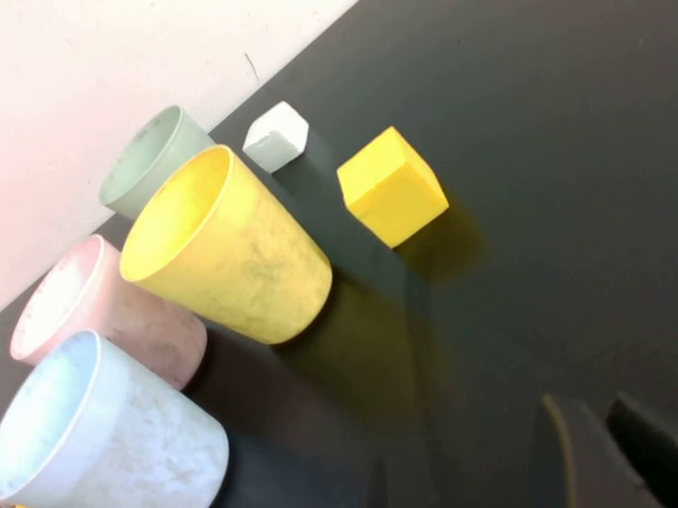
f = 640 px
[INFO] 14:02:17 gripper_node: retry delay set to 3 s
How far away from the viewer does the point at [619, 381] sit, in millimetres? No need to be exact. Don't use digits. two hundred three millimetres
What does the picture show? Several pastel and yellow cups and two blocks sit on a dark surface beside a pale wall, with blurry dark shapes in the lower right corner.
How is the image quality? Somewhat soft, with bright highlights
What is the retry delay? The retry delay is 3 s.
camera to the yellow cup at [228, 249] distance pls
I need it in millimetres. No need to be exact. Don't use digits. two hundred eighty-two millimetres
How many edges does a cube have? A cube has twelve edges.
